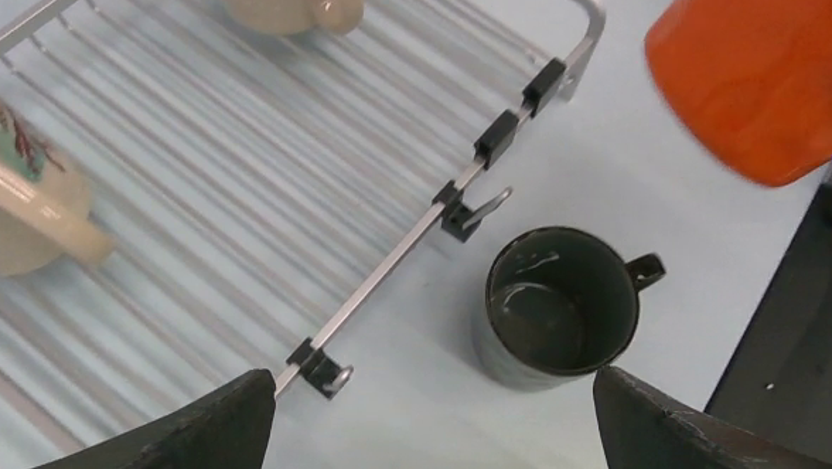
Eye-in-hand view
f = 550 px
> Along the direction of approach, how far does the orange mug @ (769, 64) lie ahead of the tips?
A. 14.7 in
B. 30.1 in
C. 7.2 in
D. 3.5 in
D.
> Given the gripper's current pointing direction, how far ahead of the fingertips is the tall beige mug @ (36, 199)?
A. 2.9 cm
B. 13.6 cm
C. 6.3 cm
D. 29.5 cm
B.
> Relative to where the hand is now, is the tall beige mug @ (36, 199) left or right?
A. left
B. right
A.
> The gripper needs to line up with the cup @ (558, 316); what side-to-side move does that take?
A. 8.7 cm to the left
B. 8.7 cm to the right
B.
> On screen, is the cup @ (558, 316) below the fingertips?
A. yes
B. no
B.
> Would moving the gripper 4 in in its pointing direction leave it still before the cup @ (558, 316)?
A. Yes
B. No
A.
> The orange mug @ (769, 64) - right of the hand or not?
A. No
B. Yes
B.
